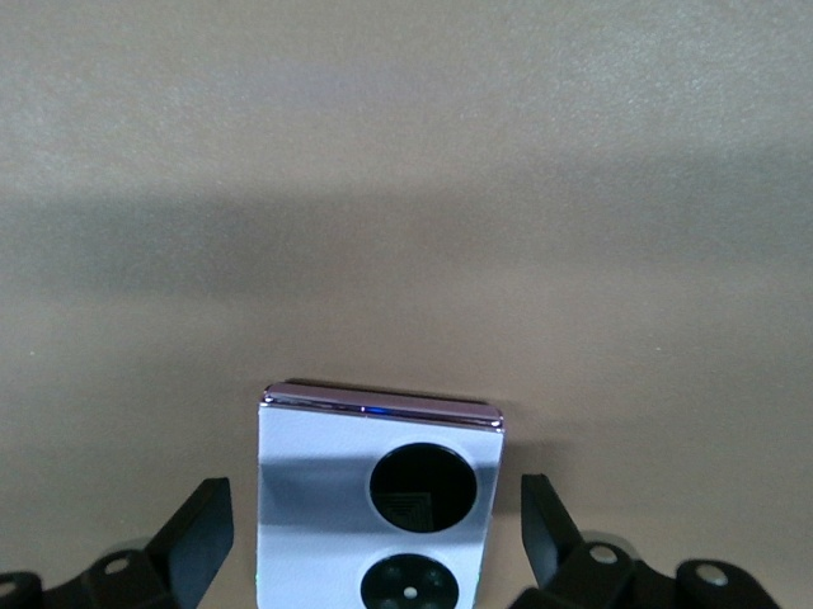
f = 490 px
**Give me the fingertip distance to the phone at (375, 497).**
I'd put it at 21 millimetres.

